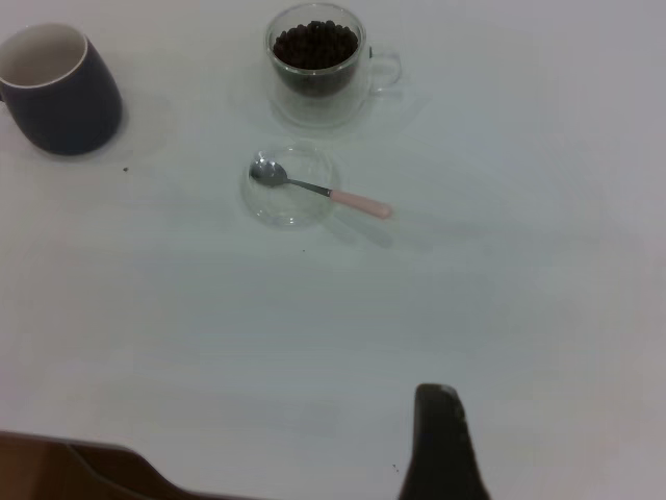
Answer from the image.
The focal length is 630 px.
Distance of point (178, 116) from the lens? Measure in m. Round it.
0.60 m

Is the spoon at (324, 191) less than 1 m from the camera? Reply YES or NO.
YES

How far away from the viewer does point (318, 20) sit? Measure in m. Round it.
0.57 m

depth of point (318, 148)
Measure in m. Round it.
0.58 m

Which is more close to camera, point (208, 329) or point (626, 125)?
point (208, 329)

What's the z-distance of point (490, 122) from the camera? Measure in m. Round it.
0.58 m

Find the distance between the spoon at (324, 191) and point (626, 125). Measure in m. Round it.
0.28 m

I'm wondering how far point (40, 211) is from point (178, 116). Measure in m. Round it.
0.15 m

